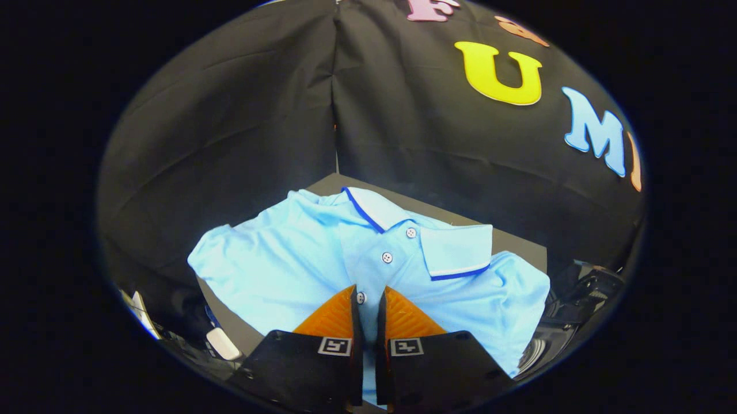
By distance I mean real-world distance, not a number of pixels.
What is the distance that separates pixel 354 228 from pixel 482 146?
1.986ft

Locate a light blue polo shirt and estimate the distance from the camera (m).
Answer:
(300,264), 0.169 m

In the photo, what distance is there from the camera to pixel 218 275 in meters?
0.141

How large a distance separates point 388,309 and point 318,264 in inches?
3.68

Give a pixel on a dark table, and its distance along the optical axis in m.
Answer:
(512, 244), 0.191 m

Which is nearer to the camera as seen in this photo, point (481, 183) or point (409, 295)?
point (409, 295)

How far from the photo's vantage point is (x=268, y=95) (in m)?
0.411

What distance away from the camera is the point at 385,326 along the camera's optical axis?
8.5cm

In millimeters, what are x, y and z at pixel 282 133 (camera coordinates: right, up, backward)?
(-299, 312, -519)

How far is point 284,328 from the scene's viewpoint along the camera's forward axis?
114 millimetres

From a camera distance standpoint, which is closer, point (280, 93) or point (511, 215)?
point (280, 93)

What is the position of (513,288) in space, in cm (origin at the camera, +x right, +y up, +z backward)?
(13.0, -7.8, -12.6)

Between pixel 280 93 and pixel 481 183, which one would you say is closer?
pixel 280 93

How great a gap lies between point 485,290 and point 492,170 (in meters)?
0.613

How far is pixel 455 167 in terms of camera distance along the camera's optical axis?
641 millimetres

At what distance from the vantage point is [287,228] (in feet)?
0.685

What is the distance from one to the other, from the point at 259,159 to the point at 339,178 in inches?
14.07

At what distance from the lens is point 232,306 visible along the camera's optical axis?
0.411 ft

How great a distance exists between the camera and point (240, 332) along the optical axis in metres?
0.113
